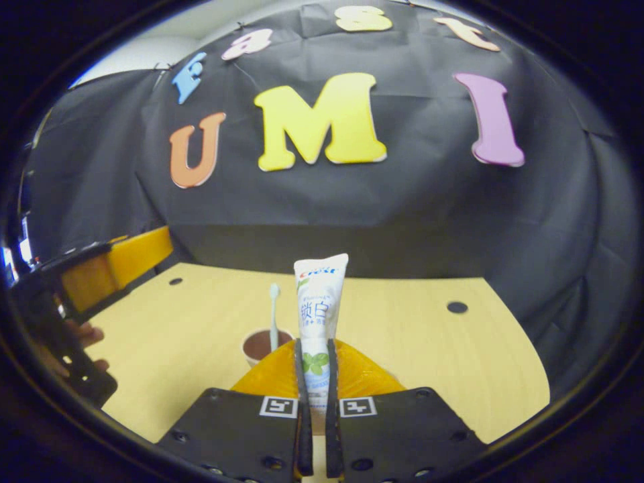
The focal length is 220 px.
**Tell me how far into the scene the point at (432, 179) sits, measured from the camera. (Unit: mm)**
444 mm

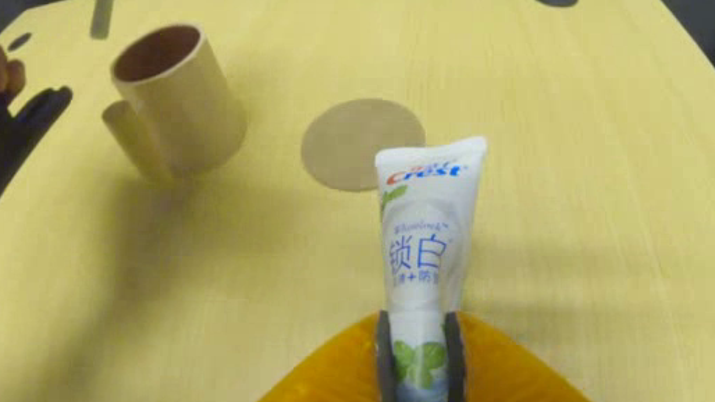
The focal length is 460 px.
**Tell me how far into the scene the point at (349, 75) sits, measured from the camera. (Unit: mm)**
380 mm

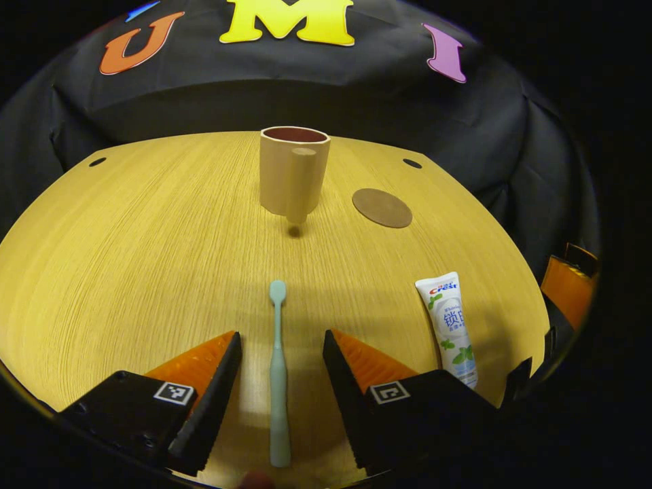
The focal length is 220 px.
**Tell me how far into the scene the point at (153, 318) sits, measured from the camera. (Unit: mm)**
122 mm

